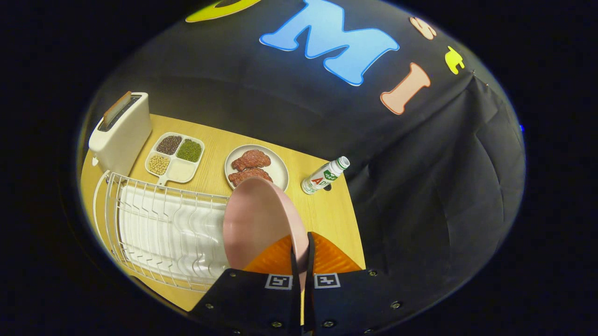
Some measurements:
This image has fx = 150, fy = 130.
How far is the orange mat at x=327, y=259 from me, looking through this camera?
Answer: 8.9cm
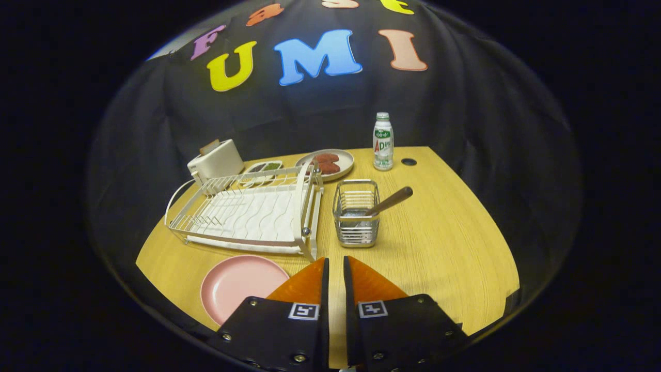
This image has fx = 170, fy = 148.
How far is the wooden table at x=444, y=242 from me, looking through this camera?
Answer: 25.6cm
